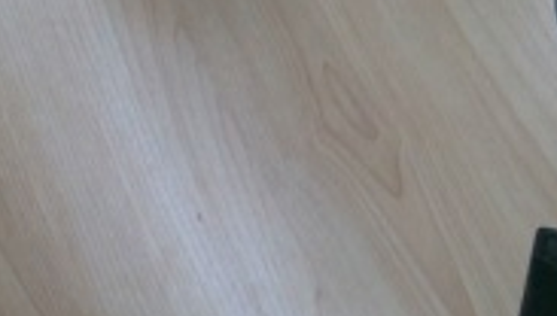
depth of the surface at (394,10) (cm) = 29.9
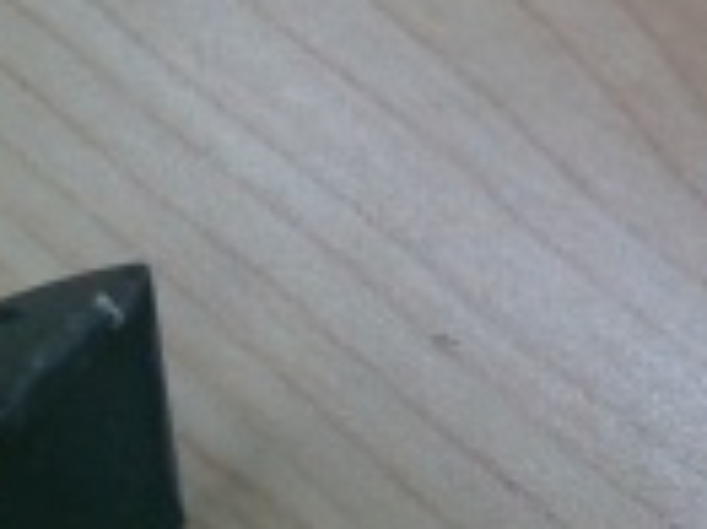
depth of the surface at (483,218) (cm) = 11.1
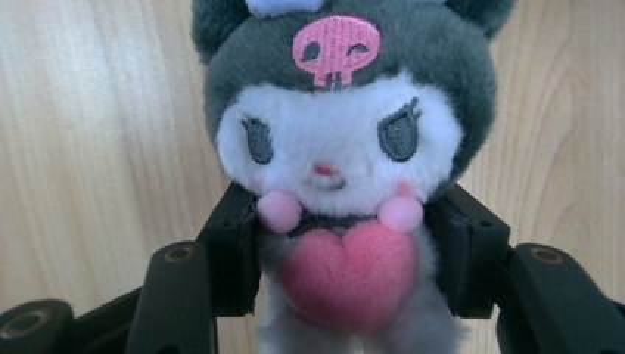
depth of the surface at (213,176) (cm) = 13.1
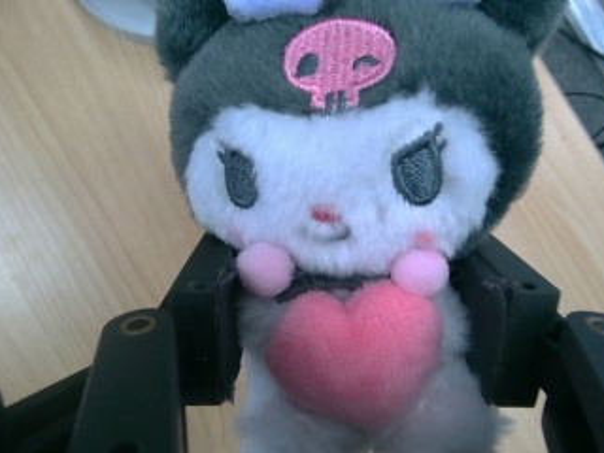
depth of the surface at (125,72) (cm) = 31.2
